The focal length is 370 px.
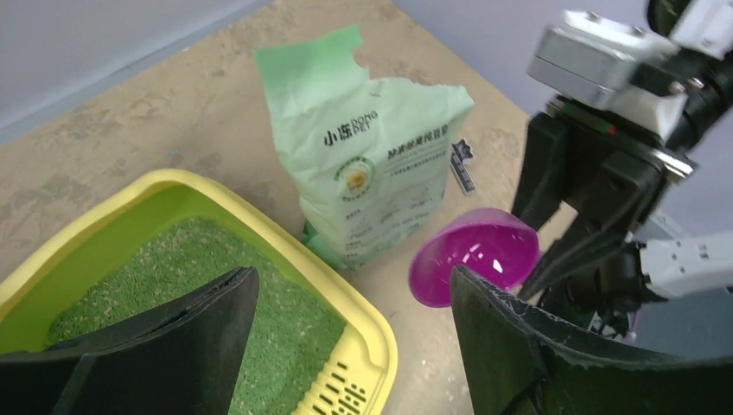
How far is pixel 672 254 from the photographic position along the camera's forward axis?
1.501ft

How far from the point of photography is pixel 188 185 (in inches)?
14.29

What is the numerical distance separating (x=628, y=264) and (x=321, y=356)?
0.43 metres

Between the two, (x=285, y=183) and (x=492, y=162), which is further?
(x=492, y=162)

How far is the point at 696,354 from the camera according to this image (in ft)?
2.06

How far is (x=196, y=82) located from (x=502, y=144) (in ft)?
1.79

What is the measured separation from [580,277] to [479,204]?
193 mm

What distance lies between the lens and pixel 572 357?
0.06m

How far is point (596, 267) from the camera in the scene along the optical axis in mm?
552

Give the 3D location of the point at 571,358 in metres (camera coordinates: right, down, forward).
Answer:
(0.033, 0.024, 0.061)

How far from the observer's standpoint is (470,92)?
738 millimetres

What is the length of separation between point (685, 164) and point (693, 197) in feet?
2.24

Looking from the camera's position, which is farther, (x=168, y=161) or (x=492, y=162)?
(x=492, y=162)

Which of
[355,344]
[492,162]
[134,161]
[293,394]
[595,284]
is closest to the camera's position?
[355,344]

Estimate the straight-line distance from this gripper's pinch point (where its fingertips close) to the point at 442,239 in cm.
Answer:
7.8

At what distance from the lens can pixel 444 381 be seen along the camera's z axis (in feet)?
1.68

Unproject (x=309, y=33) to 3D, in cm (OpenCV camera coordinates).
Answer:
(-11.7, -33.0, 68.7)

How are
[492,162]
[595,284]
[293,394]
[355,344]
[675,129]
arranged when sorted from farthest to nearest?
1. [492,162]
2. [595,284]
3. [293,394]
4. [355,344]
5. [675,129]

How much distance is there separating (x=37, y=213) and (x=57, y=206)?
0.02 meters

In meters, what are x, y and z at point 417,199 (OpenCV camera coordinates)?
(0.054, -0.014, 0.448)

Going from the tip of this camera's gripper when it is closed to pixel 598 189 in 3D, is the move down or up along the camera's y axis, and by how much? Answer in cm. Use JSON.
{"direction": "up", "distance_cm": 3.6}

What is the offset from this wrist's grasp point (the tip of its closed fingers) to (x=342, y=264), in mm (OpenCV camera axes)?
(-29, 42, 321)

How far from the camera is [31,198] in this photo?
1.517 feet

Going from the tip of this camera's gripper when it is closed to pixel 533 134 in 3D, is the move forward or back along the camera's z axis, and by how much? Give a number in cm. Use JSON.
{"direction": "forward", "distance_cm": 6.7}

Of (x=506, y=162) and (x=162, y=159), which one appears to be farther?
(x=506, y=162)

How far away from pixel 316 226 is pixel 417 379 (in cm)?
25.7

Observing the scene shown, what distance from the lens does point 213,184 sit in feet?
1.24
